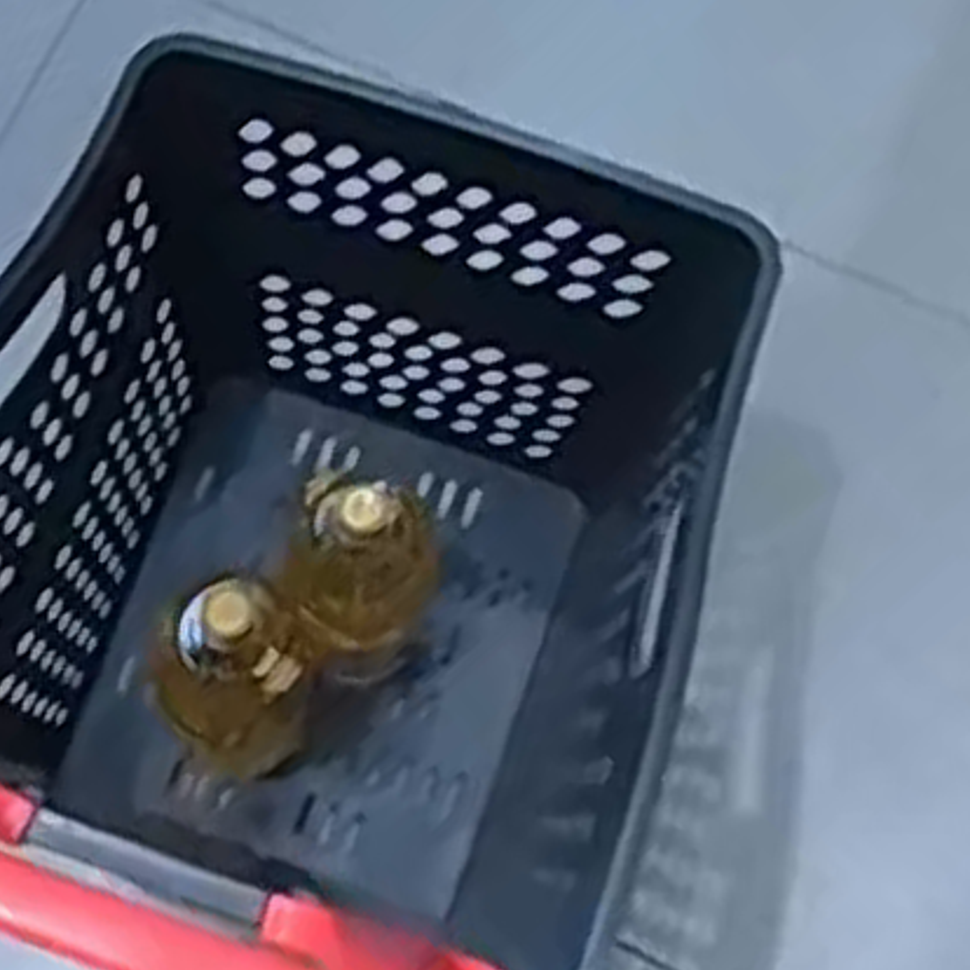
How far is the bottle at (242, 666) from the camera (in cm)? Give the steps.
Edges: (232, 575), (232, 780)
Physical size ≈ 13.3 cm
Size in pixels = 780 - 575 = 205 px
Focal length ≈ 1730 px
Distance = focal length · physical size / size in pixels = 1730 · 13.3 / 205 = 112.2 cm
